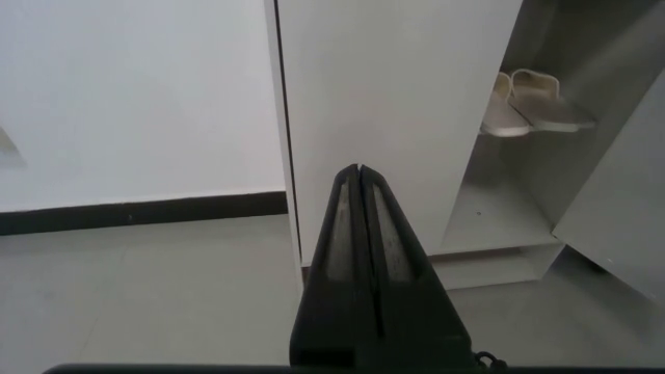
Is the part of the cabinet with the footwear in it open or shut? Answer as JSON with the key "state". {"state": "open"}
Relative to the camera, is the spot at (456,176) farther off than the cream slippers located at (530,99)? no
need distance the cream slippers located at (530,99) to the spot at (553,140)
Answer in a sentence. They're about 0.12m apart.
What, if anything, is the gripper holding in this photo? Nothing
Estimate the camera's range to the spot at (118,269). Answer in a sentence. The camera is 0.69m from the spot at (118,269).
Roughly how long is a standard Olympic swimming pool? 50 metres
depth from camera for the spot at (532,143)
Answer in a sentence. It's about 0.65m away.
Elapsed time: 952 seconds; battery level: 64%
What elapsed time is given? 952 seconds
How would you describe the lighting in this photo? The lighting is dim and fairly even, with muted, greyish tones.
